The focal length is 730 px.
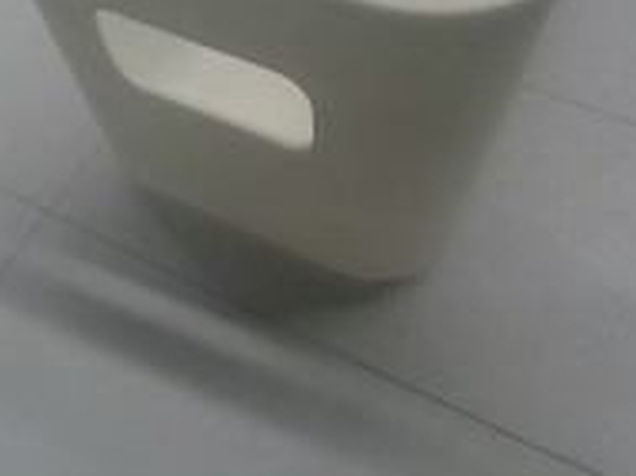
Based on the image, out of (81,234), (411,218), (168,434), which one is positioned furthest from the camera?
(81,234)

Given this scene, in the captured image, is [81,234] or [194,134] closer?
[194,134]

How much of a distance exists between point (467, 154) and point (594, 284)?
7.4cm

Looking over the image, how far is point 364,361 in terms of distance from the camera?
0.167 m

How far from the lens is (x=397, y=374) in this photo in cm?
16.6

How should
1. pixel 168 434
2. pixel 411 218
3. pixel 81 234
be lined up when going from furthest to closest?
pixel 81 234 > pixel 168 434 > pixel 411 218

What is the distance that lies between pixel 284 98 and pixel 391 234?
0.070 meters

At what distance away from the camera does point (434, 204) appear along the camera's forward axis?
0.446 feet

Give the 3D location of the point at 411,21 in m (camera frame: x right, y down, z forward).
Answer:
(0.011, -0.026, 0.086)

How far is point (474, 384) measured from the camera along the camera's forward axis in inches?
6.51

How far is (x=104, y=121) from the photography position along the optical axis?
156mm

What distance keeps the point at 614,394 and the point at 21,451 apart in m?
0.132

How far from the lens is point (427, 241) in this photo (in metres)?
0.152

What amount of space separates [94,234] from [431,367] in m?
0.089

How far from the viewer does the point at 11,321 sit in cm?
17.0

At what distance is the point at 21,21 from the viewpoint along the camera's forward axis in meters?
0.215

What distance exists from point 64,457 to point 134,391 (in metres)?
0.021

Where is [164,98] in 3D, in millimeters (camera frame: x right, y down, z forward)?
(-29, -26, 133)

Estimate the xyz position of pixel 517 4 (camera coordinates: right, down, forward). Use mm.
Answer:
(23, -28, 87)

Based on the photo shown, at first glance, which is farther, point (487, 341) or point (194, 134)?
point (487, 341)

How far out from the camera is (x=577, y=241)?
0.183 meters

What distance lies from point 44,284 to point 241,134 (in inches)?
2.98

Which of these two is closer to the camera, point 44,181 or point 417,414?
point 417,414
